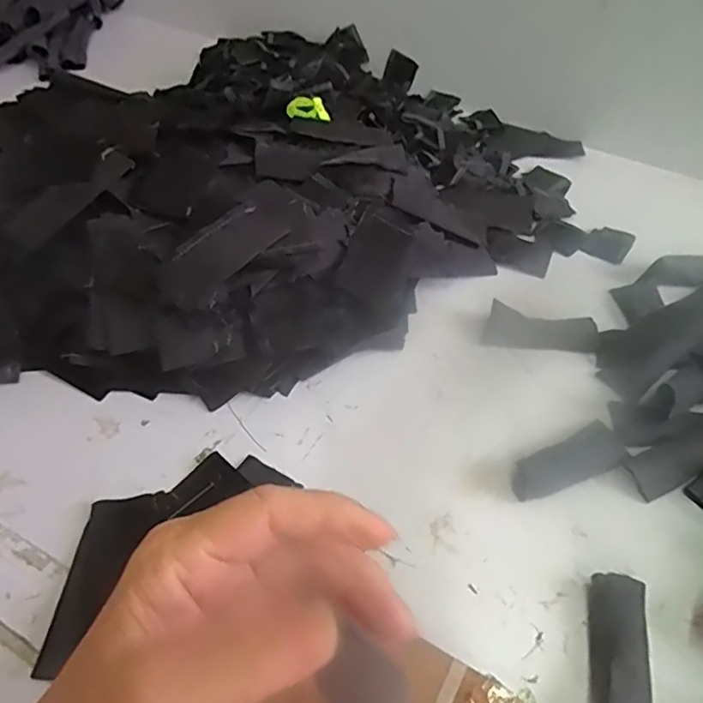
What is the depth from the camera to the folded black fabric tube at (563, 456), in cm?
47.2
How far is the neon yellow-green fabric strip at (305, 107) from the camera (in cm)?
71.8
